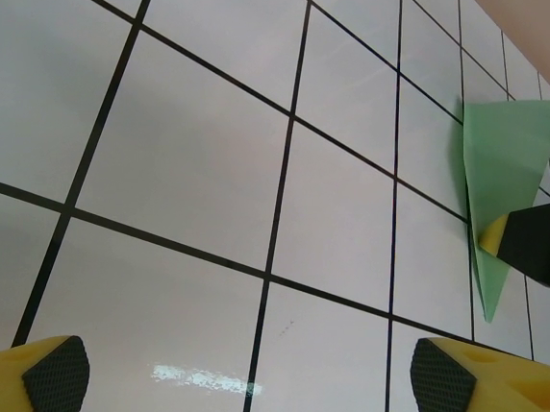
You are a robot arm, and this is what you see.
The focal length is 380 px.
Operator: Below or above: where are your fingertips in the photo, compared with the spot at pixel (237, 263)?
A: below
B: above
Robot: A
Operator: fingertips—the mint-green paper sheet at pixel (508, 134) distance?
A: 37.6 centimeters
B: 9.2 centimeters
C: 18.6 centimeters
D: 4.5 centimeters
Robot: A
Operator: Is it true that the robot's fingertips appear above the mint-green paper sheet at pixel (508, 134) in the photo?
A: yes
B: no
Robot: B
